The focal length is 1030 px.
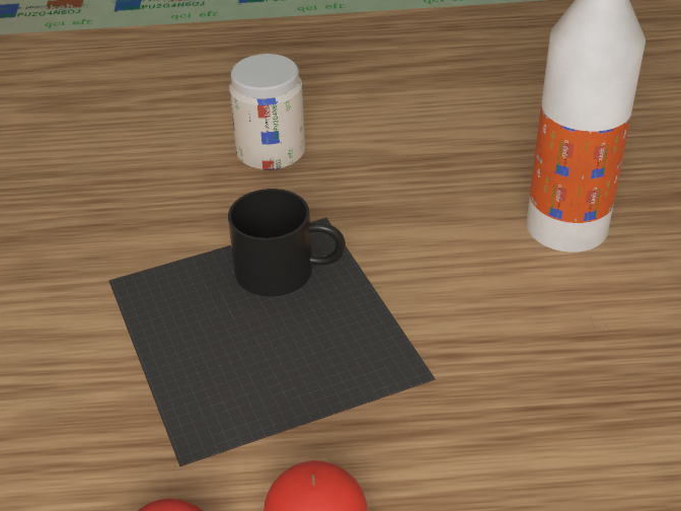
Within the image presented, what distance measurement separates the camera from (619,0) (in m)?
0.948

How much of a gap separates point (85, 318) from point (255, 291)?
0.580 ft

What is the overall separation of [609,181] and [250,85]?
405 mm

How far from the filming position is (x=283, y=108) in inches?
46.30

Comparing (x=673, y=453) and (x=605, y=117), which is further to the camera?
(x=605, y=117)

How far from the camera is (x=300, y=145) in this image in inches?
48.46

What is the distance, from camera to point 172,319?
1041 millimetres

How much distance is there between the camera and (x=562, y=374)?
3.213ft

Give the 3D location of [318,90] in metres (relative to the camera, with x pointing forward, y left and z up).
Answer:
(1.364, 0.029, 0.218)

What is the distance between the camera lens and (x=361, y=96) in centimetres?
135.0

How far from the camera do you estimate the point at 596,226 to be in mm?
1094

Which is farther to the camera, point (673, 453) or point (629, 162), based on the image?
point (629, 162)

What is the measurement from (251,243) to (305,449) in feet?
0.719

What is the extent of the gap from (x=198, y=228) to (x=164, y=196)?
7.6 cm

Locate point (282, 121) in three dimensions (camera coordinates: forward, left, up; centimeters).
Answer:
(118.6, 6.7, 15.5)

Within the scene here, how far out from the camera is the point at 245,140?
1.207 metres

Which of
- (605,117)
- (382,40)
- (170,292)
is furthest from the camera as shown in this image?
(382,40)
